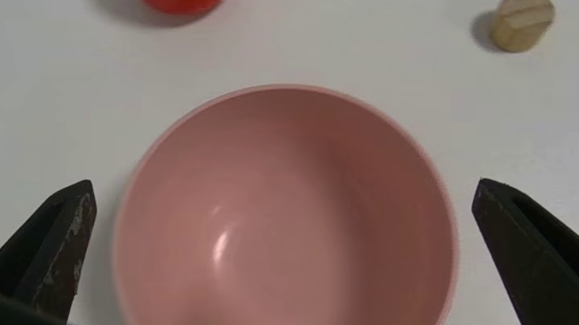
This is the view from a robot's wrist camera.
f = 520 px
The camera sees the surface at <34, 22> at a depth of 360 mm.
Measured point to point, the surface at <52, 253> and the surface at <19, 203> are 253 mm apart.
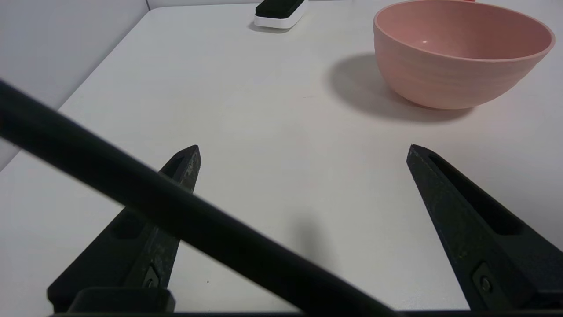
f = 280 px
The camera sees the surface at <232, 288> at a depth of 171 mm.
Measured point to point, the surface at <205, 73> and the surface at <463, 280> are 345 mm apart.
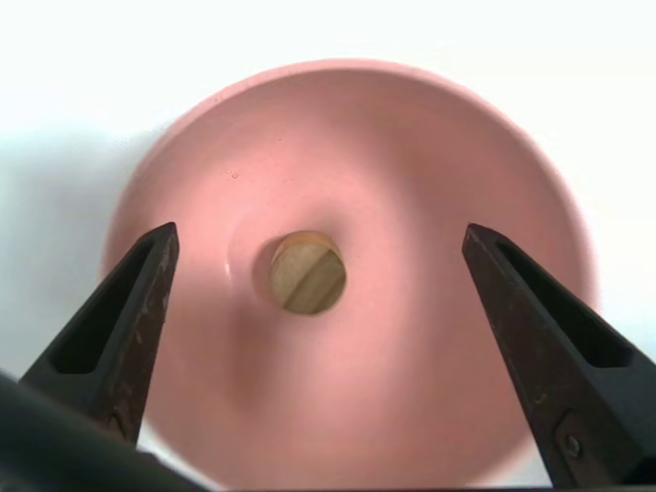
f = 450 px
The camera sees the surface at <404, 251> at a depth of 196 mm.
Measured point to point, the surface at <62, 379> and the surface at <246, 472> are 108 mm apart.
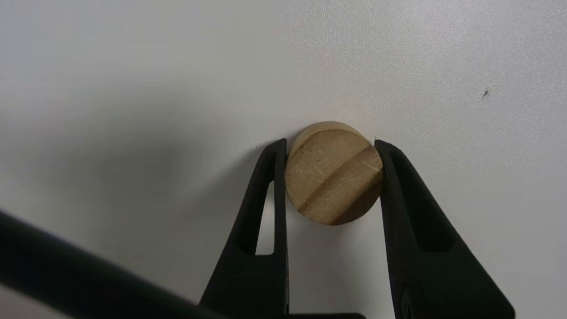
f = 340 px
The camera sees the surface at <426, 91> at a depth of 122 mm.
Measured point to point, the surface at <566, 42> and the surface at <426, 91> are 53 mm apart.
